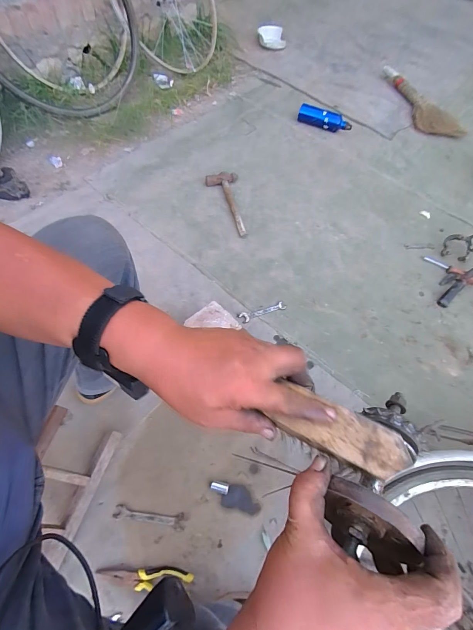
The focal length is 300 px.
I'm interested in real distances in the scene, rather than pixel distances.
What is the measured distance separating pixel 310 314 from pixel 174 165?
0.834 meters

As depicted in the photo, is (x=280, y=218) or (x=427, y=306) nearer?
(x=427, y=306)

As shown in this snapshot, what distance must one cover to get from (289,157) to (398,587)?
1.349m

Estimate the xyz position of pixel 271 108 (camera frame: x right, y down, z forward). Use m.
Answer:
(0.162, -0.968, 1.424)

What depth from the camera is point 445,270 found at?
1.028 m

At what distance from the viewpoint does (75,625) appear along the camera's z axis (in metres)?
0.288

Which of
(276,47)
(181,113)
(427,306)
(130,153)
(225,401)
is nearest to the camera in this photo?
(225,401)

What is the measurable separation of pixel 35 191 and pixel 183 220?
56.2 cm

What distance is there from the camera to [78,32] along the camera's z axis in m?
1.373

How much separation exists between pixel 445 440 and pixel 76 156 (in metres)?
1.556

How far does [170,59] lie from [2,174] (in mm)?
1092

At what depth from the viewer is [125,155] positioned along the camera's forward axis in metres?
1.237

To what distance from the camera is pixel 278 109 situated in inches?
56.04

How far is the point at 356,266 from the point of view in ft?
3.416

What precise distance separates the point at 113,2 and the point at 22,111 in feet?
2.216

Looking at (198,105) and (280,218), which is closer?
(280,218)

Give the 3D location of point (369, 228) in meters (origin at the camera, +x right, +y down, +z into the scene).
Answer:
(0.490, -0.318, 1.119)

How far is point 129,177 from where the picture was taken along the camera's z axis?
3.873 feet

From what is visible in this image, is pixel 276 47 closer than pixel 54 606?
No

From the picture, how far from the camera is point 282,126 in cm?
136.6

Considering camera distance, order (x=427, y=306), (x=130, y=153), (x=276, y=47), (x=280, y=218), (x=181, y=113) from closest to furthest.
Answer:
(x=427, y=306)
(x=280, y=218)
(x=130, y=153)
(x=181, y=113)
(x=276, y=47)

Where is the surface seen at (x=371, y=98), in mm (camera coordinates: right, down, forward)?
(649, -1041, 1465)

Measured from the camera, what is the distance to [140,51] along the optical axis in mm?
1441
